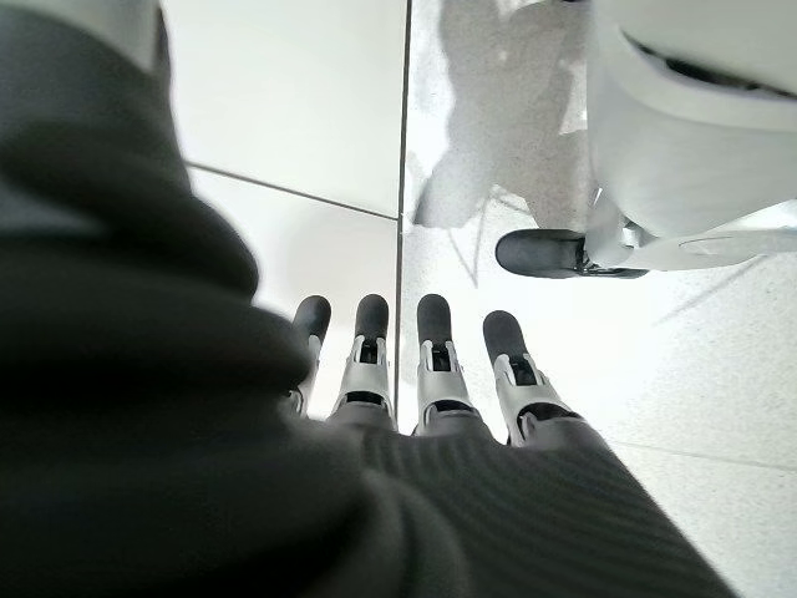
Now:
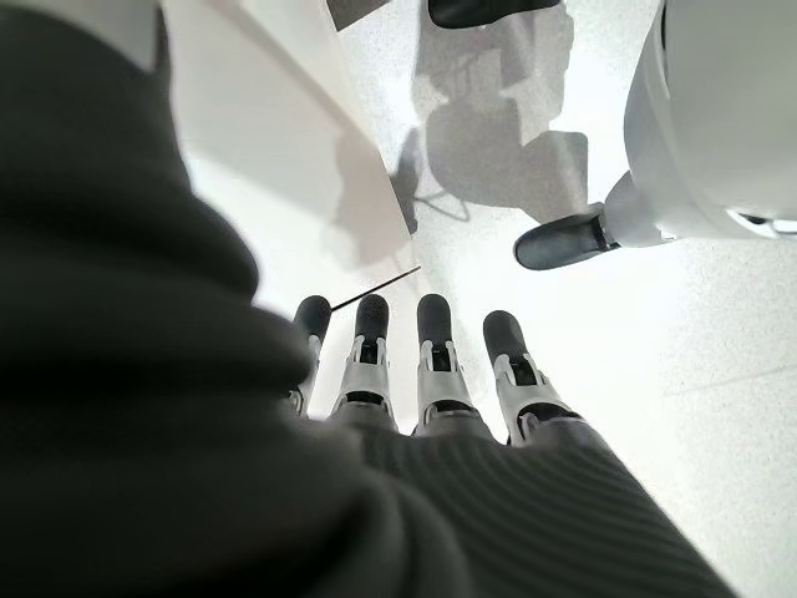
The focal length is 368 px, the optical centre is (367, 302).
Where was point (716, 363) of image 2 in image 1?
[639, 424]
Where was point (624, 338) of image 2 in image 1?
[564, 367]
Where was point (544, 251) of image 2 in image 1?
[525, 254]
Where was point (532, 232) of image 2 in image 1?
[518, 232]
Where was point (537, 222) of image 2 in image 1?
[530, 224]
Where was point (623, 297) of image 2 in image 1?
[580, 328]
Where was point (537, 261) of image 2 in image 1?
[515, 263]
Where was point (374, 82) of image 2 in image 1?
[430, 17]
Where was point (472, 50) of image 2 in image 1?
[539, 21]
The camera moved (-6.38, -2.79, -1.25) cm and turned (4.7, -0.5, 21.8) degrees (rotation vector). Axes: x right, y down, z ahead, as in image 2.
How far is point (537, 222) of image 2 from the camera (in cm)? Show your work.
In image 1: (530, 224)
Lens distortion: small
Without the rotation = (530, 224) rotated by (-4.7, 0.5, -21.8) degrees = (496, 200)
Shift in x = 496 - 537 = -41 px
Pixels from centre = 496 - 367 = 129 px
Depth = (focal length * move right - pixels from centre * move ahead) / shift = (368 * (-6.38) - 129 * (-1.25)) / (-41) = (-2347.84 - (-161.25)) / (-41) = -2186.59 / (-41) = 53.3 cm
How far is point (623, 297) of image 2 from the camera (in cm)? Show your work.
In image 1: (580, 328)
Lens distortion: small
Without the rotation = (580, 328) rotated by (-4.7, 0.5, -21.8) degrees = (584, 276)
Shift in x = 584 - 623 = -39 px
Pixels from centre = 584 - 367 = 217 px
Depth = (focal length * move right - pixels from centre * move ahead) / shift = (368 * (-6.38) - 217 * (-1.25)) / (-39) = (-2347.84 - (-271.25)) / (-39) = -2076.59 / (-39) = 53.2 cm
